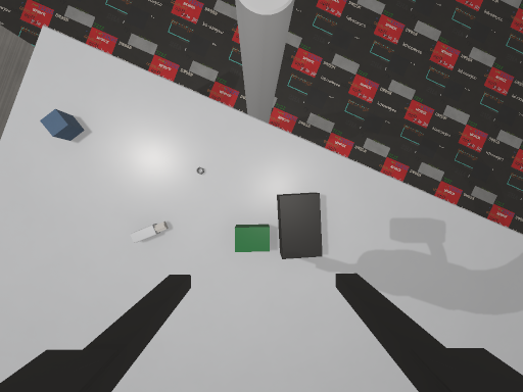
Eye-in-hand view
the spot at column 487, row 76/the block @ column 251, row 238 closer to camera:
The block @ column 251, row 238
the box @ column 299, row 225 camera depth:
29cm
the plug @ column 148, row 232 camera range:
29cm
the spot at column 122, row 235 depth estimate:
31cm
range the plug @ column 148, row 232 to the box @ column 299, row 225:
22cm
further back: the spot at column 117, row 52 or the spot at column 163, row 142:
The spot at column 117, row 52
